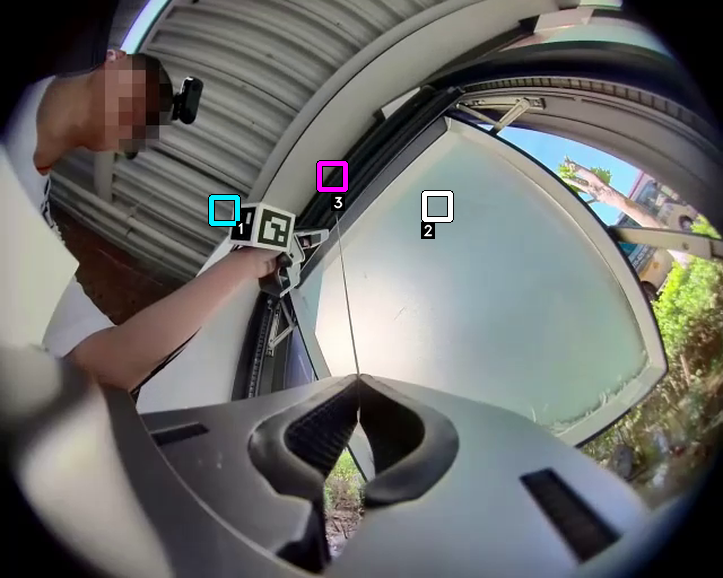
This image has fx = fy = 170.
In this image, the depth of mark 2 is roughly 14.9 inches.
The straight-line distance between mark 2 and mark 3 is 38.3 inches.
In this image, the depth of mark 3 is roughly 41.4 inches.
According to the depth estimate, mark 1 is 51.2 inches from the camera.
